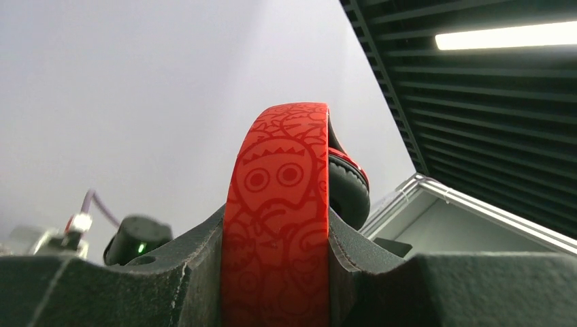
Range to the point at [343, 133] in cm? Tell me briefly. 85.5 centimetres.
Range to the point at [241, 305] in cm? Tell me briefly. 9.6 centimetres.
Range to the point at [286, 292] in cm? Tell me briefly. 9.3 centimetres.
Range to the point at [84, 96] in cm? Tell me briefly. 61.6 centimetres.
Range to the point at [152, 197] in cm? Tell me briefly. 73.2 centimetres.
